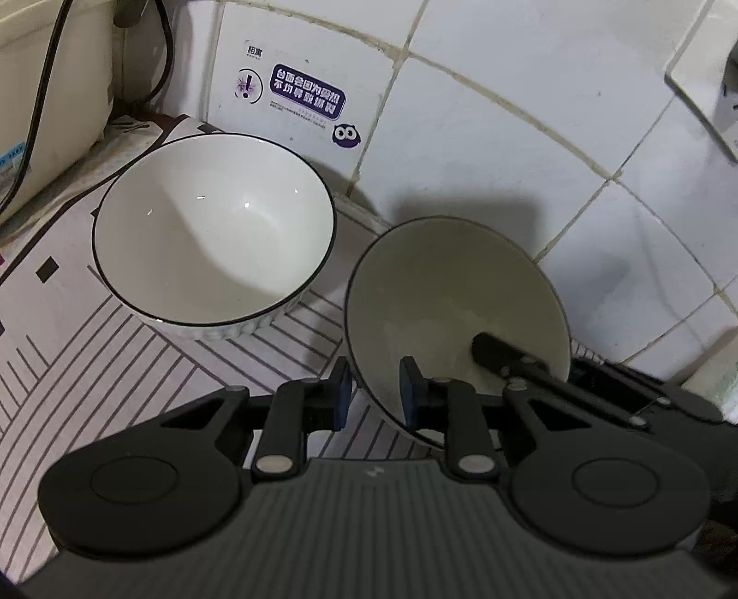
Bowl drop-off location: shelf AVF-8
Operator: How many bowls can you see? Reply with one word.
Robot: Two
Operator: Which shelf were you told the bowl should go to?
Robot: Shelf AVF-8
Operator: What's the depth of the striped countertop mat at (116, 350) in this frame in inches?
Robot: 5.6
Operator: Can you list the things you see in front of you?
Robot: I see bowls, a patterned mat, a tiled wall with a purple sticker, a black cord and a cream-coloured container.
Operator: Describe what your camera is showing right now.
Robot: A black gripper is at a tilted bowl beside another bowl on a patterned countertop, with a tiled wall behind.
